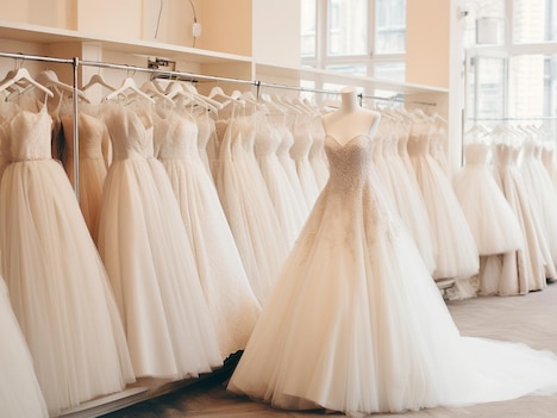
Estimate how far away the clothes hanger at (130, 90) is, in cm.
436.3
